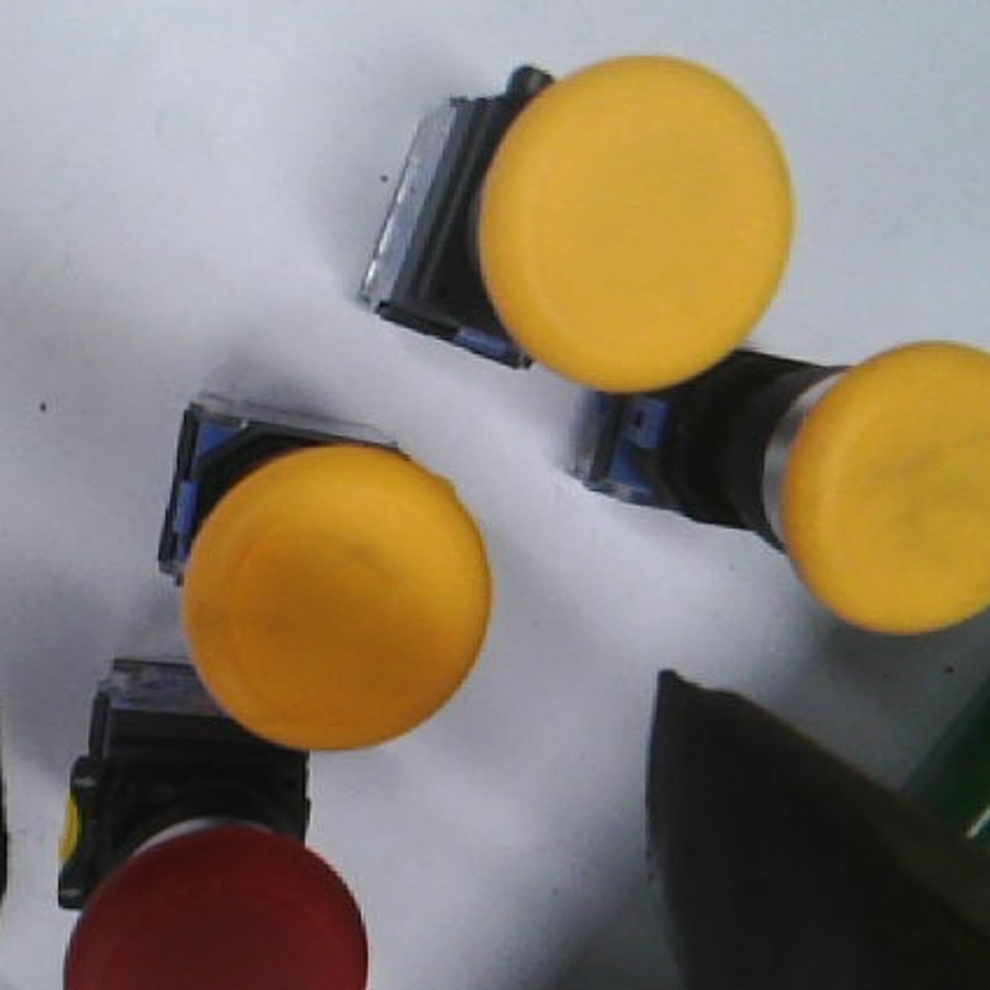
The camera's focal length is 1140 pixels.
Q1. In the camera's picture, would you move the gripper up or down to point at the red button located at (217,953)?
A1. Down.

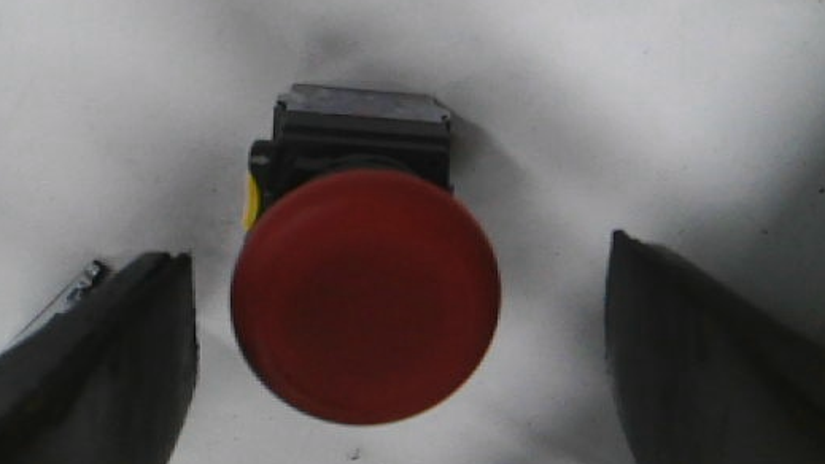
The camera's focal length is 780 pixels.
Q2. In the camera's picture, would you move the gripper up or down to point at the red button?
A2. Up.

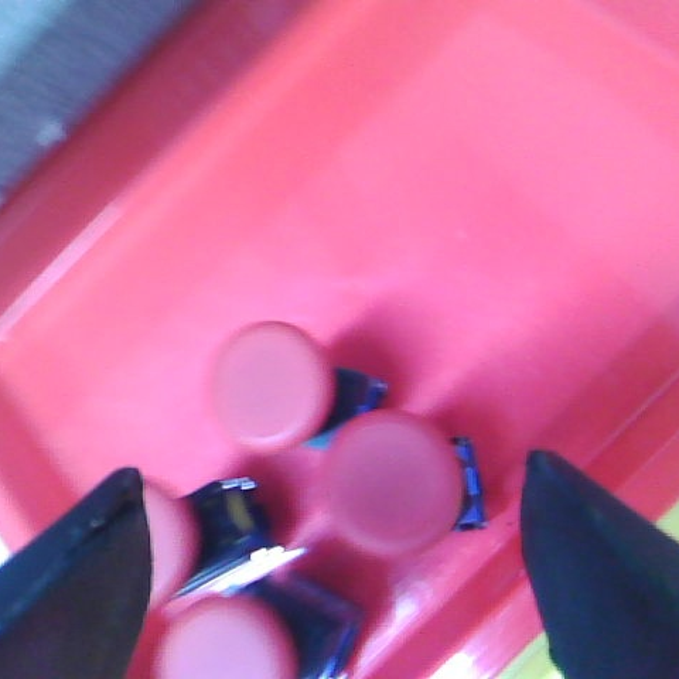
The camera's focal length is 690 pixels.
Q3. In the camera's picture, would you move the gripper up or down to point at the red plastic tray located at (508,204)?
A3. Up.

